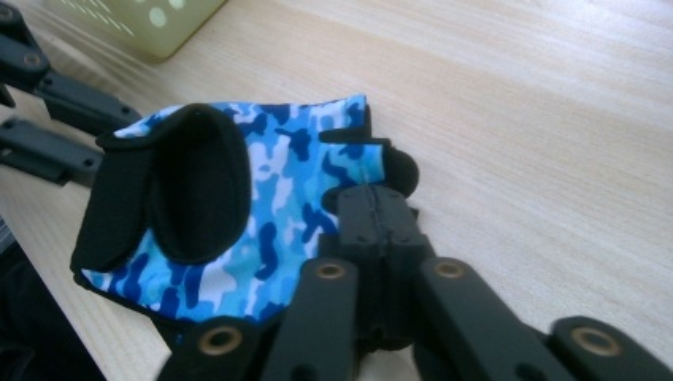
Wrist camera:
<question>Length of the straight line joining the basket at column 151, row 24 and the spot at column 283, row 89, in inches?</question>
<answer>Best guess: 3.5in.</answer>
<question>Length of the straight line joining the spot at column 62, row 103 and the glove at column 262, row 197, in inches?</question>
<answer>Best guess: 4.1in.</answer>
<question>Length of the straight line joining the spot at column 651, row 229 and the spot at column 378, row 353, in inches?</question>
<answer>Best guess: 3.8in.</answer>
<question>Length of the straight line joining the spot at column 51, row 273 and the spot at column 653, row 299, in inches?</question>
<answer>Best guess: 9.4in.</answer>
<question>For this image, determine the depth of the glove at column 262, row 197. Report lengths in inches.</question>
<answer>Looks like 4.1in.</answer>
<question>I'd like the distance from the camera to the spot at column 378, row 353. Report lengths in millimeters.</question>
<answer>About 99mm from the camera.</answer>
